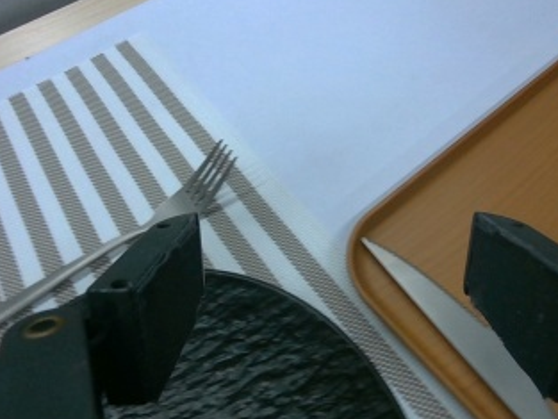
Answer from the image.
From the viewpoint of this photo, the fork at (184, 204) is 23.6 centimeters away.
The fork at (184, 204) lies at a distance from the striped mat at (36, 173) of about 11.2 centimeters.
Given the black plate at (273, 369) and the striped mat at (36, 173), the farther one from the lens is the striped mat.
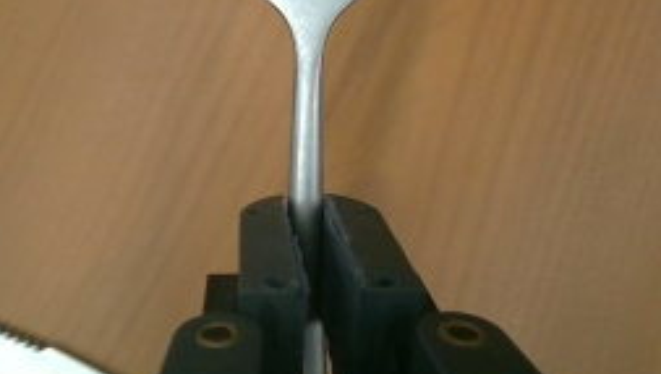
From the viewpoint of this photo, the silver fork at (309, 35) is 9.7 centimeters away.
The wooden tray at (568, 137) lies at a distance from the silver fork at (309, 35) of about 10.2 centimeters.
